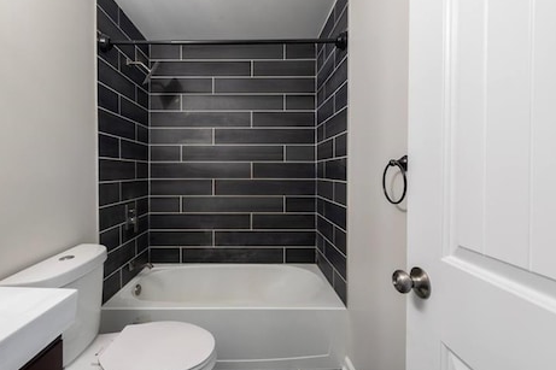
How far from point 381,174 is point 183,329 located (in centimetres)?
114

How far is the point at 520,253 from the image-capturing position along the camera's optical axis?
50 centimetres

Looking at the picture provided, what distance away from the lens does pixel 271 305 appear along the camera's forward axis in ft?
6.11

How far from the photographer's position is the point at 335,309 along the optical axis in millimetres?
1858

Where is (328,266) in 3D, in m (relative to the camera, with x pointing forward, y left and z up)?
(2.24, -0.34, -0.58)

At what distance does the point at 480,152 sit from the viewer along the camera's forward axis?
559 millimetres

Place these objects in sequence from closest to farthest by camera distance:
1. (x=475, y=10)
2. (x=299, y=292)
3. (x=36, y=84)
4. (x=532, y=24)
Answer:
1. (x=532, y=24)
2. (x=475, y=10)
3. (x=36, y=84)
4. (x=299, y=292)

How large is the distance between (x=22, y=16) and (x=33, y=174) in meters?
0.63

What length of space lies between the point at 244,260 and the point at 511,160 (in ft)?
7.43

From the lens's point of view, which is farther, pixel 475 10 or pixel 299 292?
pixel 299 292

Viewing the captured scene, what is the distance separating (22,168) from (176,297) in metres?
1.58

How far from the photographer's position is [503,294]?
516 millimetres

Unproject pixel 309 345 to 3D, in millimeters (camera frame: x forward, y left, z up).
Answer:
(1854, -171, -946)

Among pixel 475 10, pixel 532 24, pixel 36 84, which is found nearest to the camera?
pixel 532 24

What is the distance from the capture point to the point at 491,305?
1.77 ft

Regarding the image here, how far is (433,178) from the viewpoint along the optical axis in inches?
26.5

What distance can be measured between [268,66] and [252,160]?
780mm

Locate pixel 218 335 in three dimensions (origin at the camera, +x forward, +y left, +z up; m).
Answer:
(1.79, 0.36, -0.89)

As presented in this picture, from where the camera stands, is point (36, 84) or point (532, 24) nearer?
point (532, 24)

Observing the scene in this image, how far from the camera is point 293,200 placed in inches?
102

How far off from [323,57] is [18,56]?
1.90 m

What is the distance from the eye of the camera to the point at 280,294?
8.07 ft

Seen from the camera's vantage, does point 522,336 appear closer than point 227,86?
Yes
